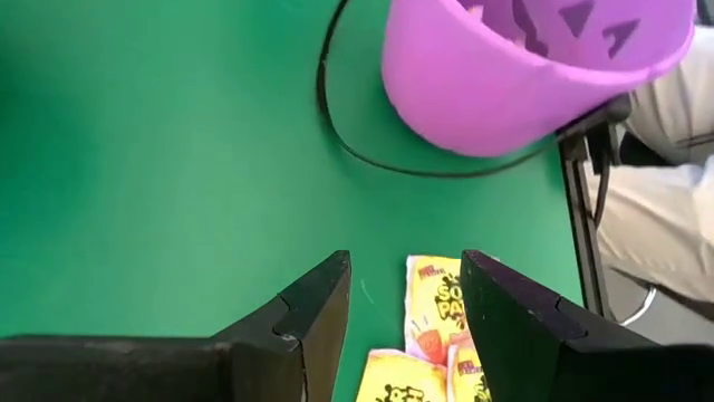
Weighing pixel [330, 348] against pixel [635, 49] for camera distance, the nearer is pixel [330, 348].
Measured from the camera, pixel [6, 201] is 22.9 centimetres away.
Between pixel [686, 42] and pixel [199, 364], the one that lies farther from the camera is pixel [686, 42].
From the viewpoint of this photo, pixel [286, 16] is 31.4 centimetres away.
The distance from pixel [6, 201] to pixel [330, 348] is 26.9 centimetres.
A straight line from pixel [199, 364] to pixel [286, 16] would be 33.6 centimetres long.
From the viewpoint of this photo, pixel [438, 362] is 24.4 centimetres away.
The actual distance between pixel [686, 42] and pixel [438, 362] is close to 23.6 centimetres.
